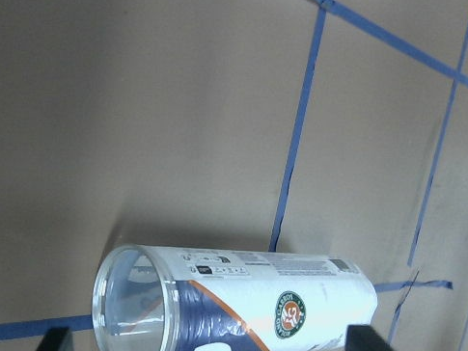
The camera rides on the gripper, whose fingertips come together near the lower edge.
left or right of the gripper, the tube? The tube? right.
